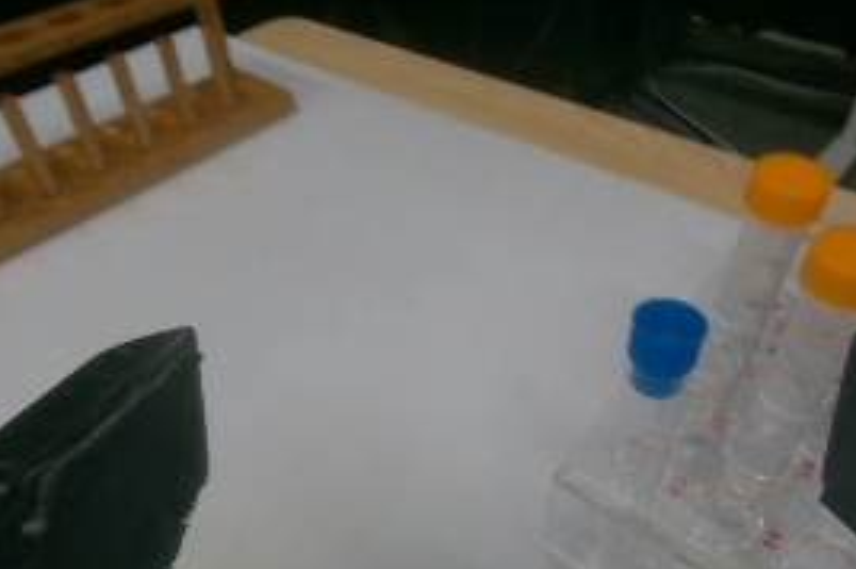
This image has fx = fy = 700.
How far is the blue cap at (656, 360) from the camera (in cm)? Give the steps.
Physical size ≈ 2.2 cm
Edges: (645, 394), (676, 303)
Apparent size = √((676 − 645)² + (394 − 303)²) = 96 px
Depth = focal length × physical size / apparent size = 700 × 2.2 / 96 = 16.0 cm
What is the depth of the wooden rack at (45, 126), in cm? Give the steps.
Physical size ≈ 10.9 cm
Edges: (1, 25), (85, 219)
Apparent size = √((85 − 1)² + (219 − 25)²) = 211 px
Depth = focal length × physical size / apparent size = 700 × 10.9 / 211 = 36.2 cm
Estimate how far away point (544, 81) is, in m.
1.639
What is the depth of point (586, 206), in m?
0.384
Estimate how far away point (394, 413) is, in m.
0.284
